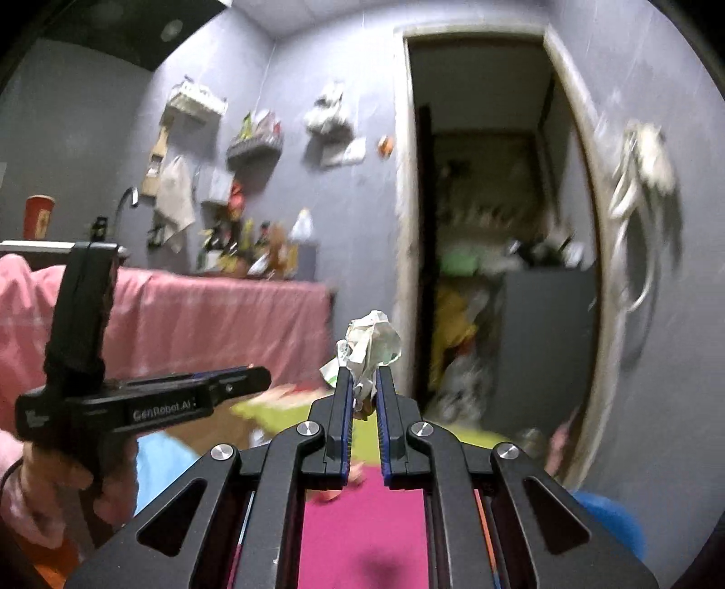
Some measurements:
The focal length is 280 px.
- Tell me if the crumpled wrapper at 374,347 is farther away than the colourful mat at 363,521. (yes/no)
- no
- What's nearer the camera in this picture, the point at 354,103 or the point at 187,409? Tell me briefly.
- The point at 187,409 is nearer the lens.
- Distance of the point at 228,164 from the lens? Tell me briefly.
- Looks like 1035 mm.
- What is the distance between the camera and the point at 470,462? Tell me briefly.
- That's 64 mm.
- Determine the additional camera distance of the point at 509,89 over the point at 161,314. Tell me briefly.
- I'd say 858 mm.
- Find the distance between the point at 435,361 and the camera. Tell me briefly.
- Estimated at 1723 mm.
